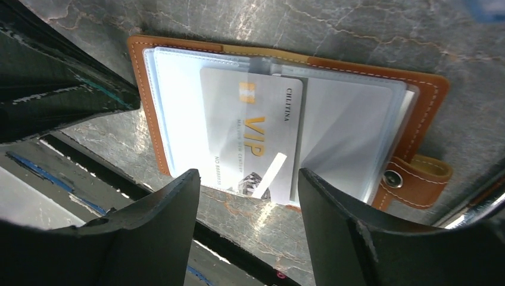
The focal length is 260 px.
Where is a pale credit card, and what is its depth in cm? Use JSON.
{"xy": [251, 100], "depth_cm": 13.4}
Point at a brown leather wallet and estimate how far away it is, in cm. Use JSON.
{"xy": [421, 174], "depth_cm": 11.6}
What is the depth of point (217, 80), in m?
0.135
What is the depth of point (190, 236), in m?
0.122
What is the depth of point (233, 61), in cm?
12.7
